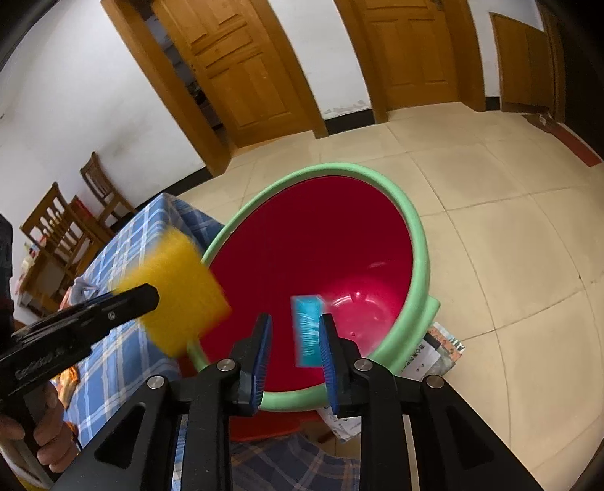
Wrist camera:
How much distance separates the camera from pixel (139,364)?
Answer: 0.5 ft.
How far back from the lens is pixel (348,332)?
Answer: 1.2 ft.
How far apart are pixel (132,135) and pixel (348,332) in real space, point to point?
Answer: 6.9 ft.
